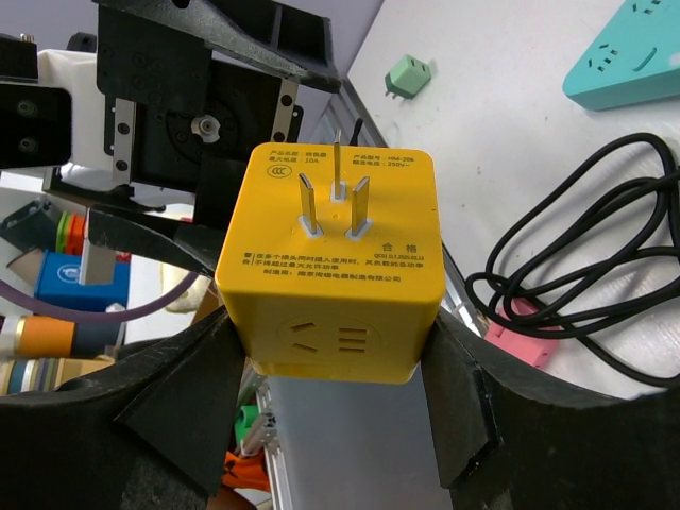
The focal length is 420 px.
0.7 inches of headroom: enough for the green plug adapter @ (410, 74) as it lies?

no

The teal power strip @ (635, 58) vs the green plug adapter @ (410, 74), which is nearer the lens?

the teal power strip

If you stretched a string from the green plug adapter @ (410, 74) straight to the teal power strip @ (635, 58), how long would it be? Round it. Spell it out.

eleven inches

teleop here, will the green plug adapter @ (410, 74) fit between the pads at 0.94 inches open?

no

